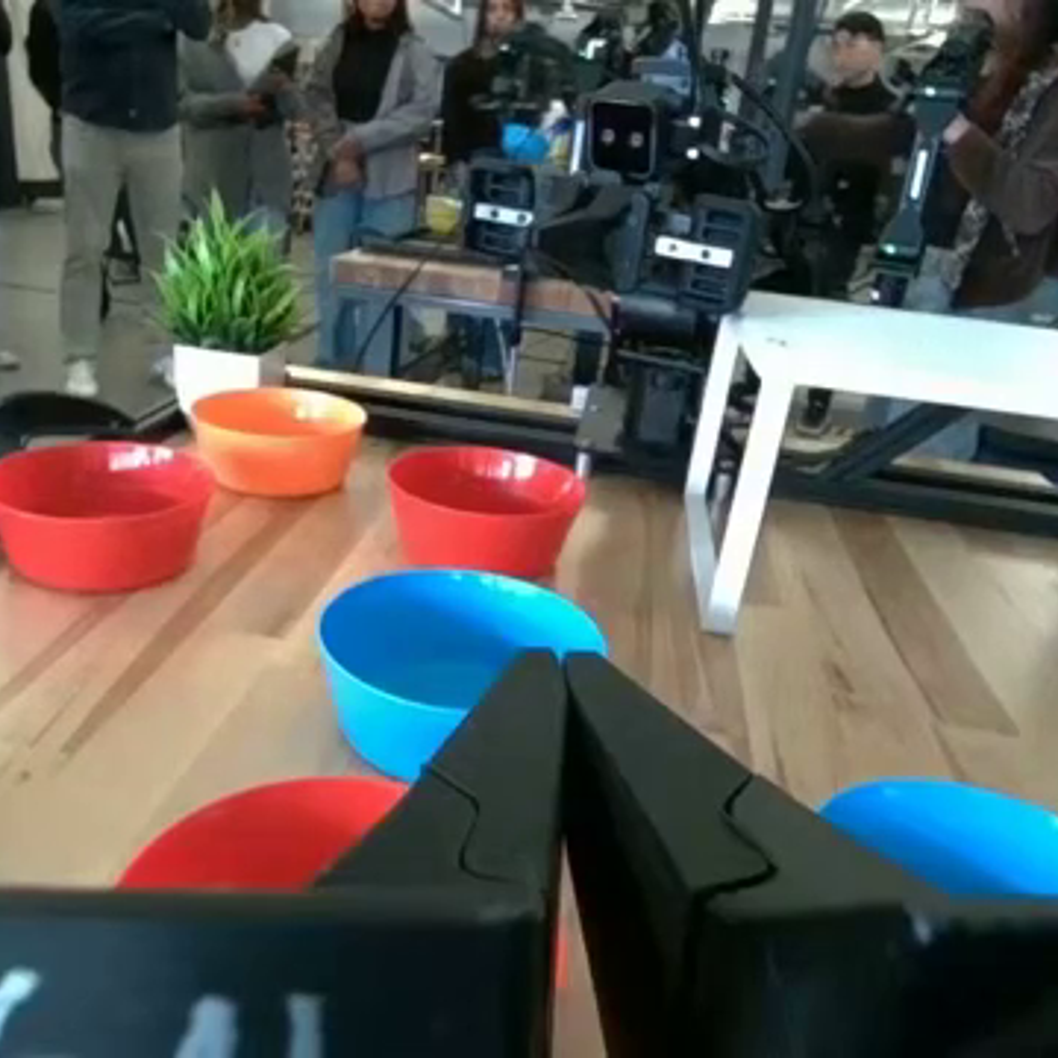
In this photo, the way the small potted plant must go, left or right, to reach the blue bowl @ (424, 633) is right.
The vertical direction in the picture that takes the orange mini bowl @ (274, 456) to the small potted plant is up.
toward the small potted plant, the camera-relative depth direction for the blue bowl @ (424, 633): farther
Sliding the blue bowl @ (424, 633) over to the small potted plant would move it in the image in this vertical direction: up.
